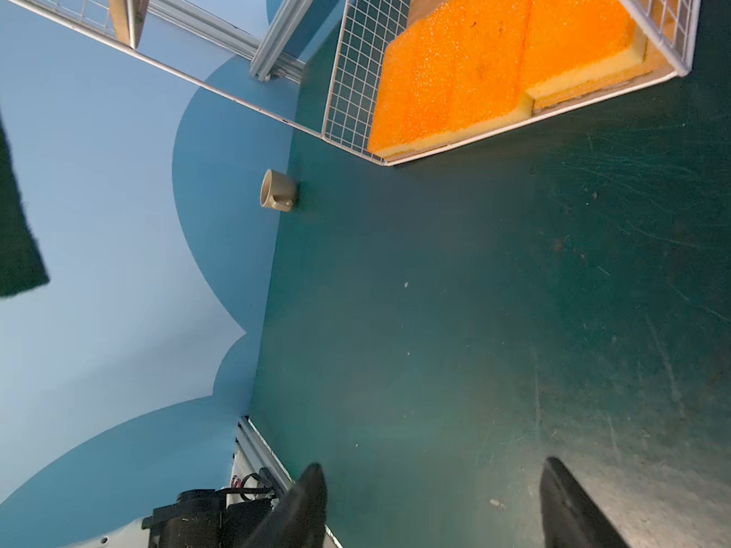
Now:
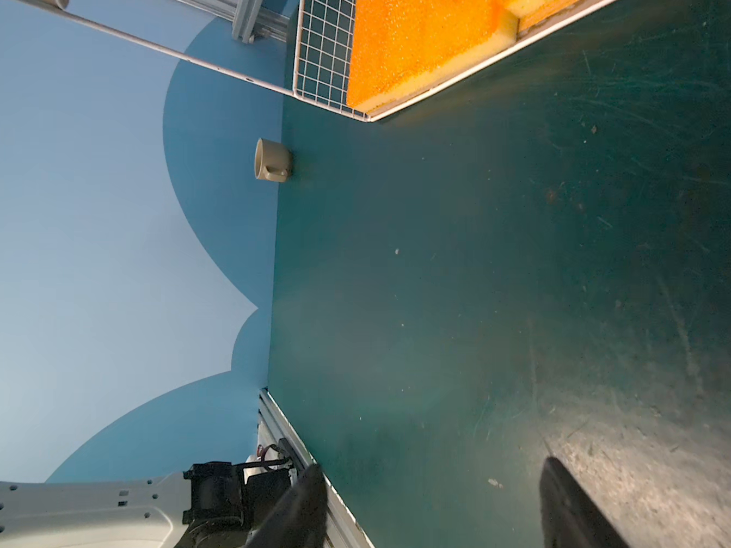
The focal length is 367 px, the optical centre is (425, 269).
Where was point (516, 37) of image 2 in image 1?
[530, 113]
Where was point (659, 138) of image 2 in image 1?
[649, 207]
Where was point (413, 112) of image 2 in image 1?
[429, 162]
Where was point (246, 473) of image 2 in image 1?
[228, 499]
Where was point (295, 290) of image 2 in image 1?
[291, 317]
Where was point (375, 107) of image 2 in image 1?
[394, 154]
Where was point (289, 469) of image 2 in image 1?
[271, 500]
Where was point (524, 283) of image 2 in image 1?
[530, 319]
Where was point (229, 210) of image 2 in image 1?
[228, 234]
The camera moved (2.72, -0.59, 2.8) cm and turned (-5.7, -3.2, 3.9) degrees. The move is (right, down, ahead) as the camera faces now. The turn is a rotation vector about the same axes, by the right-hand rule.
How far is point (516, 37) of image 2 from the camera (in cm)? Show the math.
In image 1: (530, 113)
Lens distortion: small, but non-square pixels can throw off triangulation
Depth: about 20.9 cm
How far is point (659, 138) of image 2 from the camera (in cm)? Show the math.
In image 1: (649, 207)
Lens distortion: small, but non-square pixels can throw off triangulation
Depth: about 15.8 cm
